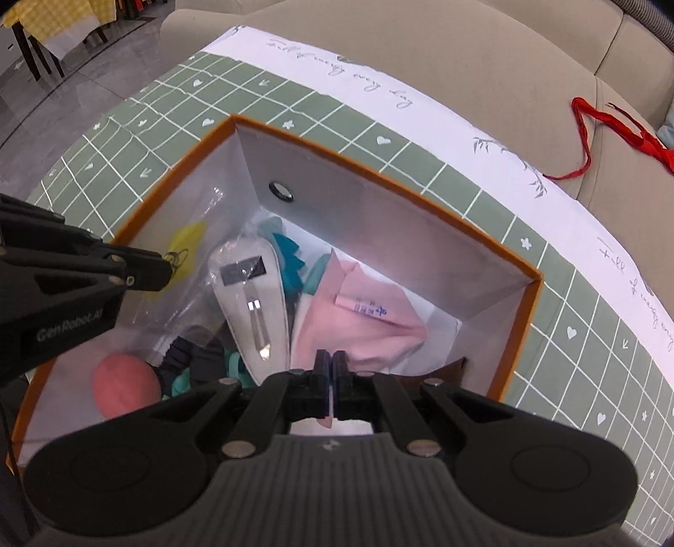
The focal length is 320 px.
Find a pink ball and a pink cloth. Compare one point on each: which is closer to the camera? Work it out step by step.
Pink ball: at (125, 384), depth ≈ 16.0 cm
Pink cloth: at (357, 314), depth ≈ 21.7 cm
Depths: 16.0 < 21.7
Closer: pink ball
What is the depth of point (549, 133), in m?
0.347
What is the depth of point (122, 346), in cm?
18.3
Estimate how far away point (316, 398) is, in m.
0.099
